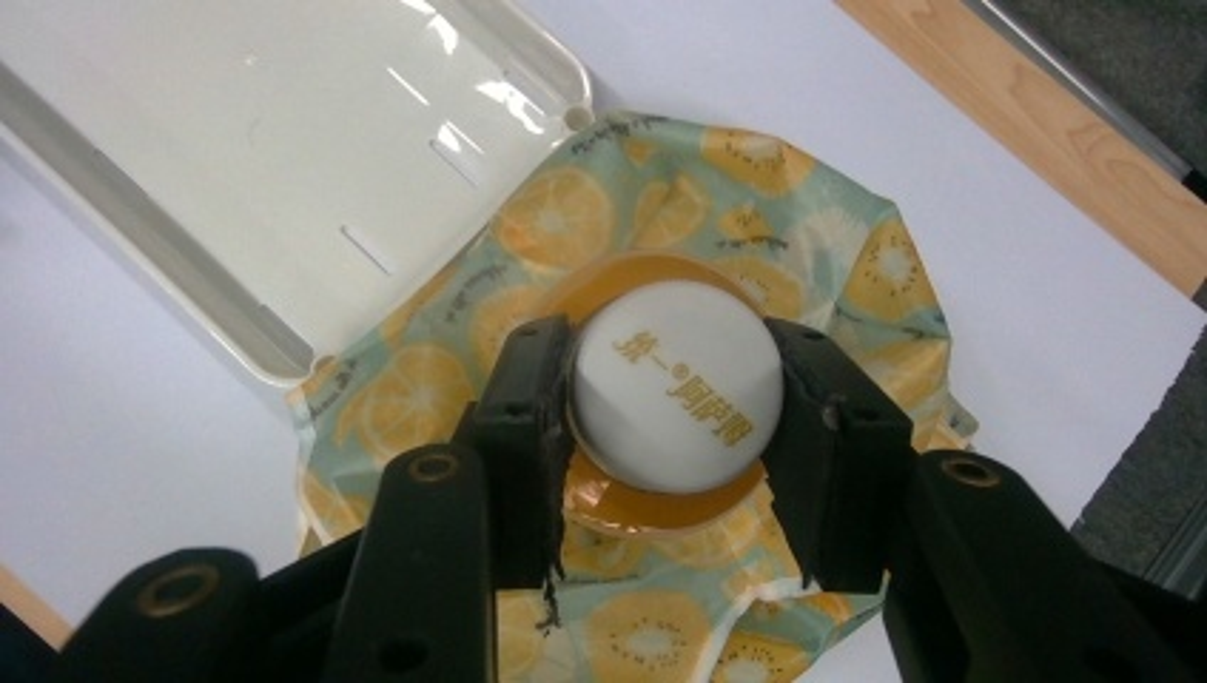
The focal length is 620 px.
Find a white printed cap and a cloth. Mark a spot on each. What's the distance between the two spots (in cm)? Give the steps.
White printed cap: pixel (678, 377), depth ≈ 9.1 cm
Cloth: pixel (684, 200), depth ≈ 28.4 cm
Offset in the image plane ≈ 7.4 cm
Depth offset = 28.4 − 9.1 = 19.3 cm
Distance = √(offset in the image plane² + depth offset²) = √(7.4² + 19.3²) = 20.7 cm
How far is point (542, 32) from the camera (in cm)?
29.3
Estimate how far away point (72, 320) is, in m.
0.30
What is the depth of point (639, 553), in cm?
23.2
